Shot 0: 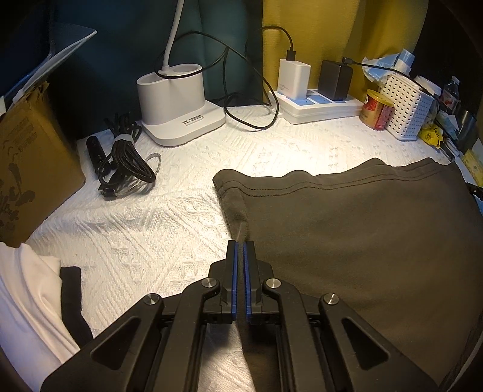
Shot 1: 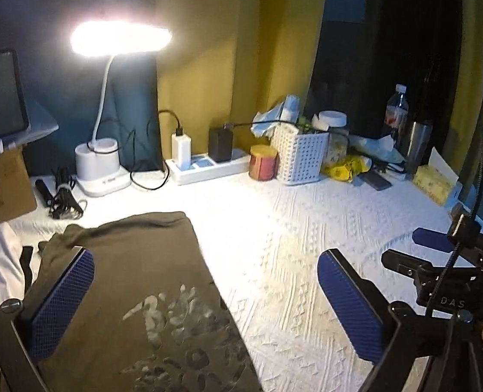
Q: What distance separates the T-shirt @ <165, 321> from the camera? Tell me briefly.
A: It's 25.8 cm away.
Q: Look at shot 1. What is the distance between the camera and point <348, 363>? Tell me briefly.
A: 24.6 cm.
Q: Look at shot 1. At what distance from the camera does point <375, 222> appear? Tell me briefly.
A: I'd say 47.3 cm.
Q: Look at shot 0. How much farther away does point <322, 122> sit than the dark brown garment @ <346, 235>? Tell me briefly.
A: It's 12.4 cm farther away.
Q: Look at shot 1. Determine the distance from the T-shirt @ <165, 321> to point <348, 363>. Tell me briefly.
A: Best guess: 21.6 cm.
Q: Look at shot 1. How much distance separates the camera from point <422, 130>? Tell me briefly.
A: 58.0 cm.
